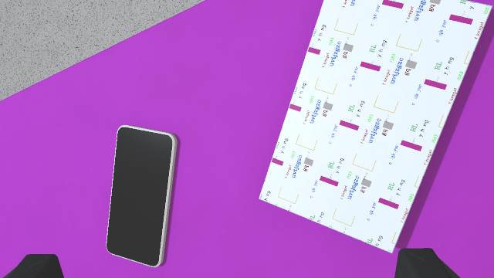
Identify whether the box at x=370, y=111 is left or right of the gripper in the image.
right

find the forward offset of the box from the fingertips along the approach axis
(in millimeters)
232 millimetres

the phone less than 600 millimetres from the end effector fingertips
Answer yes or no.
yes

The surface at x=191, y=128, left of the hand or right of it?
left

Estimate depth: the surface at x=359, y=20. (in millimeters)
320 millimetres

Is the surface at x=184, y=94 to the gripper's left or to its right?
left

